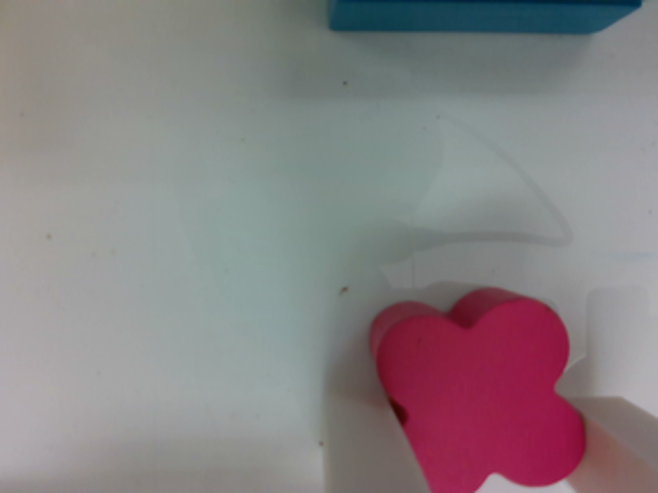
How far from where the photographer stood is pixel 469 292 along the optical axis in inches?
5.86

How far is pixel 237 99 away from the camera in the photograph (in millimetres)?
145

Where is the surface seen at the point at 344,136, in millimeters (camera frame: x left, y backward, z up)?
(-3, -147, 25)

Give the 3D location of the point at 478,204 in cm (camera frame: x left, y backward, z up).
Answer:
(-3.5, -15.0, 1.0)

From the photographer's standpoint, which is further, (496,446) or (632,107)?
(632,107)

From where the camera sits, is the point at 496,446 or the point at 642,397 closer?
the point at 496,446

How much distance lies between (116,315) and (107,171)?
32mm

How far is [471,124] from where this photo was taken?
0.150 metres

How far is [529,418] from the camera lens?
0.415ft

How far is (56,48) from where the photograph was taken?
142mm

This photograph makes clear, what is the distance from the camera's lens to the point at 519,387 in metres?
0.126

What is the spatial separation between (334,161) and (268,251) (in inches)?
1.03

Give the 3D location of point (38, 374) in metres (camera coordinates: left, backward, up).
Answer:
(0.065, -0.142, -0.029)

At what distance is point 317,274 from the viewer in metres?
0.147

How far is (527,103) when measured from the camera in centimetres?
15.1

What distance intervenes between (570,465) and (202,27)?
0.402ft

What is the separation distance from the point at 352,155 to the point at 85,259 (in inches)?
2.56

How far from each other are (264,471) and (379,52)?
0.101m

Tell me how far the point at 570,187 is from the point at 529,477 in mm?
67

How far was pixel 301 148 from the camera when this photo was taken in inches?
5.76

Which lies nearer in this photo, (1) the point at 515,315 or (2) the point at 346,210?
(1) the point at 515,315
